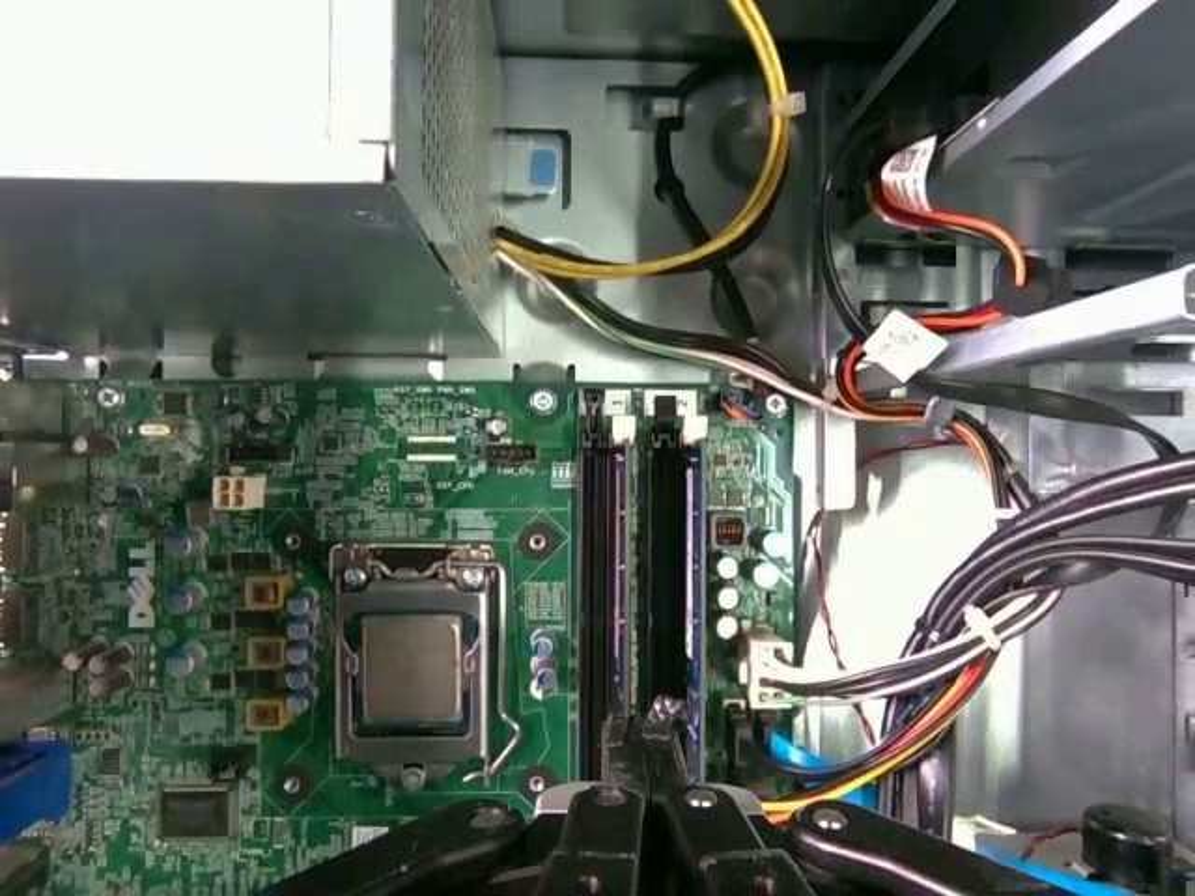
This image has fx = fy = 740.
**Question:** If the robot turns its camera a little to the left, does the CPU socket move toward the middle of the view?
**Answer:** Yes.

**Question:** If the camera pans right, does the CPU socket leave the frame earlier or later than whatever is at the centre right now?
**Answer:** Earlier.

